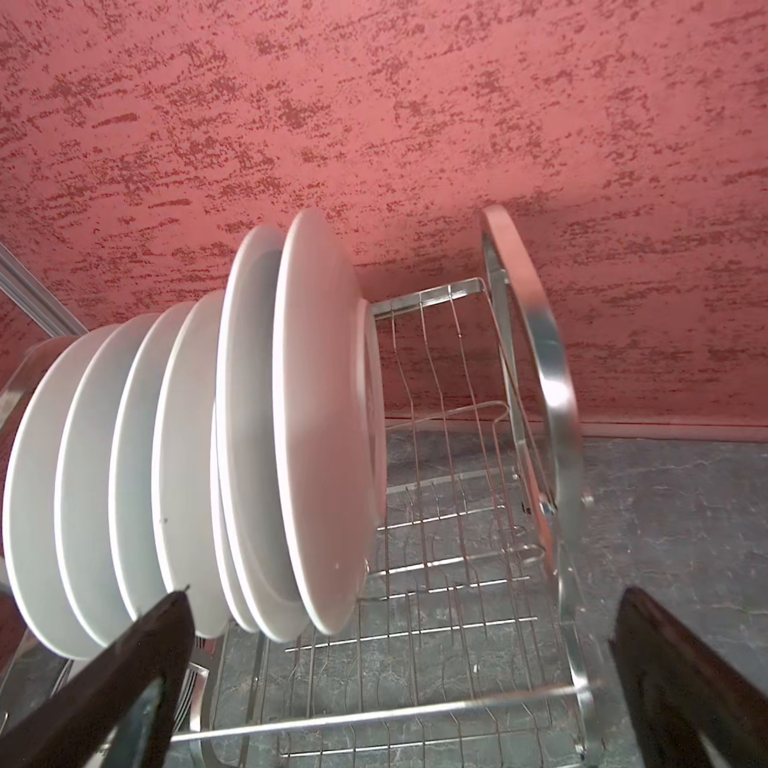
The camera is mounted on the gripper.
The gripper is, relative to the dish rack located at 457,676 in this image, on the left.
the top plate located at 244,353 is the destination; in depth from the camera, the dish rack located at 457,676 goes closer
The way the top plate located at 244,353 must go, vertically in the frame, to land at the dish rack located at 457,676 is down.
Best lateral move for the gripper to line up with the top plate located at 244,353: left.
